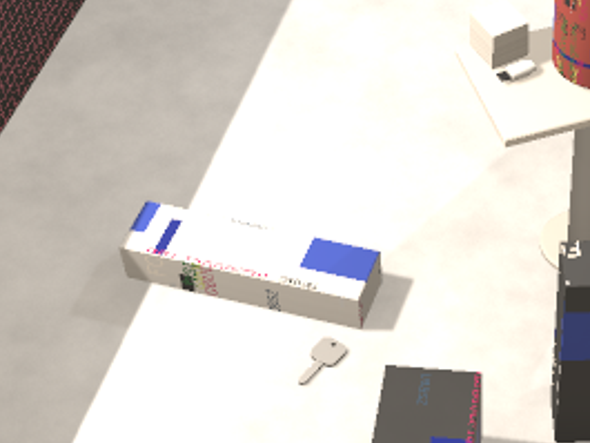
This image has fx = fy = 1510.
pixel x=542, y=96–pixel x=522, y=312 distance (centimeters)	19
range to pixel x=355, y=92 (centimeters)	133
pixel x=522, y=312 depth from viewpoint (centimeters)	114
range to pixel x=357, y=410 (centimeters)	110
pixel x=562, y=310 z distance from camera (centimeters)	96
